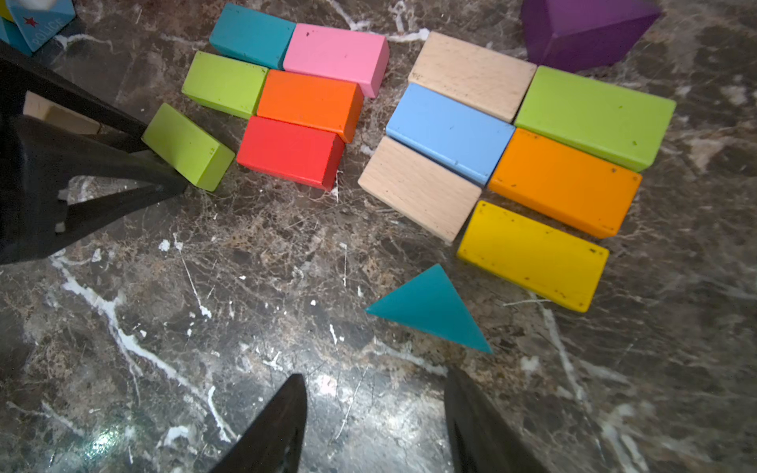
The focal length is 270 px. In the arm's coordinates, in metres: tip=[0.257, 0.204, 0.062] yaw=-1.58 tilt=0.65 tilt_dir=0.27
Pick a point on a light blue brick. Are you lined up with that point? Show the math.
Light blue brick: pixel (450, 131)
Spot straight below the gripper: (398, 349)
Error right in the picture ≈ 0.030 m
Error up in the picture ≈ 0.106 m
Picture right, in the arm's axes = (cos(yaw), sin(yaw)) = (cos(-1.58), sin(-1.58)) = (-0.009, -1.000)
Picture up, in the arm's axes = (-sin(yaw), cos(yaw)) = (1.000, -0.009)
Move = error right · picture right + error up · picture up = 0.030 · (-0.009, -1.000) + 0.106 · (1.000, -0.009) = (0.106, -0.031) m
Goal = tip + move = (0.257, 0.204) + (0.106, -0.031) = (0.363, 0.173) m
Length of the move = √(0.106² + (-0.031)²) = 0.110 m
Lined up (within 0.02 m)? 0.110 ≥ 0.02, so no
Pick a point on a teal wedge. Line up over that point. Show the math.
Teal wedge: pixel (430, 312)
Spot straight below the gripper: (398, 349)
Error right in the picture ≈ 0.018 m
Error up in the picture ≈ 0.022 m
Picture right, in the arm's axes = (cos(yaw), sin(yaw)) = (cos(-1.58), sin(-1.58)) = (-0.009, -1.000)
Picture up, in the arm's axes = (-sin(yaw), cos(yaw)) = (1.000, -0.009)
Move = error right · picture right + error up · picture up = 0.018 · (-0.009, -1.000) + 0.022 · (1.000, -0.009) = (0.022, -0.018) m
Goal = tip + move = (0.257, 0.204) + (0.022, -0.018) = (0.279, 0.186) m
Length of the move = √(0.022² + (-0.018)²) = 0.028 m
Lined up before moving (within 0.02 m)? 0.028 ≥ 0.02, so no
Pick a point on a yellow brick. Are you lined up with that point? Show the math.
Yellow brick: pixel (533, 253)
Spot straight below the gripper: (398, 349)
Error right in the picture ≈ 0.066 m
Error up in the picture ≈ 0.047 m
Picture right, in the arm's axes = (cos(yaw), sin(yaw)) = (cos(-1.58), sin(-1.58)) = (-0.009, -1.000)
Picture up, in the arm's axes = (-sin(yaw), cos(yaw)) = (1.000, -0.009)
Move = error right · picture right + error up · picture up = 0.066 · (-0.009, -1.000) + 0.047 · (1.000, -0.009) = (0.046, -0.066) m
Goal = tip + move = (0.257, 0.204) + (0.046, -0.066) = (0.303, 0.138) m
Length of the move = √(0.046² + (-0.066)²) = 0.080 m
Lined up (within 0.02 m)? 0.080 ≥ 0.02, so no
